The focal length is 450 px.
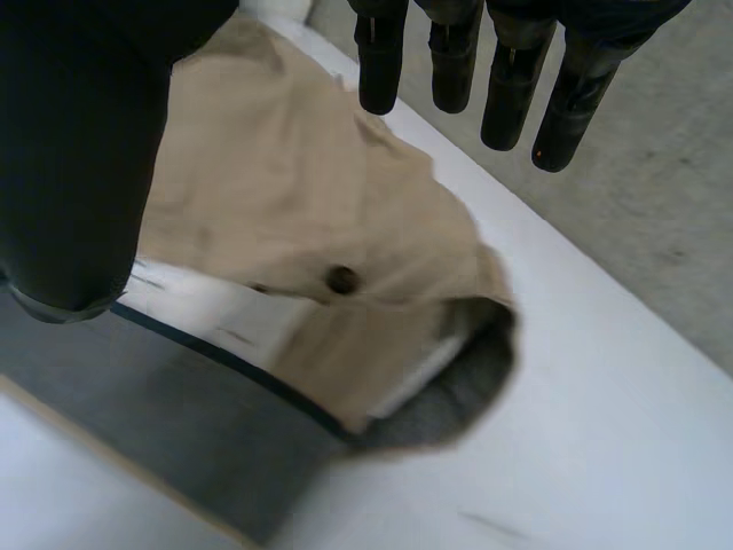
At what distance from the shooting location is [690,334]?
591mm

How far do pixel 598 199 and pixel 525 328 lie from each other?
339 mm

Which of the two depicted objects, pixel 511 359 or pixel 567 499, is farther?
pixel 511 359

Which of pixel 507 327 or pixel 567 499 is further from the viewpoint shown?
pixel 507 327

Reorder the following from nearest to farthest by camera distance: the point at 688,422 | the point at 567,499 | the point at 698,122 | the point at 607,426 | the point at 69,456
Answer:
the point at 69,456 → the point at 567,499 → the point at 607,426 → the point at 688,422 → the point at 698,122

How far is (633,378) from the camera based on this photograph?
0.429 metres

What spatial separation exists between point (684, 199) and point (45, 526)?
0.689 meters

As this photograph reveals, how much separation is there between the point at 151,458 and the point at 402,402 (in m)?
0.138

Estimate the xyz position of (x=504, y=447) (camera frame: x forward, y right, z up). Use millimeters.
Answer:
(278, 88, -109)

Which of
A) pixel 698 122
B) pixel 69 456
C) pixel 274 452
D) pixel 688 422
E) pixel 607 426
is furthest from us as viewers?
pixel 698 122

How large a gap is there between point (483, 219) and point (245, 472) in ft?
1.425

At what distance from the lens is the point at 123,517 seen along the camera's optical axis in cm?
16.6

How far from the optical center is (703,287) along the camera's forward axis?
57.2 centimetres

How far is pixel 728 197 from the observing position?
541 mm

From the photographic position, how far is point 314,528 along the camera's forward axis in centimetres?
19.2

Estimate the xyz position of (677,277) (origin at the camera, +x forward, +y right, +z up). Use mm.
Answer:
(589, 415, -9)

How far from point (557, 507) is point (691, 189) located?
489 millimetres

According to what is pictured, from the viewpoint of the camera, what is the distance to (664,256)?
0.594 m

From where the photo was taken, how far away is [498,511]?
0.241m

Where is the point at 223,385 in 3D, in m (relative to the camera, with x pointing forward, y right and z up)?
(0.223, -0.069, -0.057)

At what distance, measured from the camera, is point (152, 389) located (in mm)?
207

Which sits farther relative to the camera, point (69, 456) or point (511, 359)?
point (511, 359)

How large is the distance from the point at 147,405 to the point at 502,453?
0.664 feet
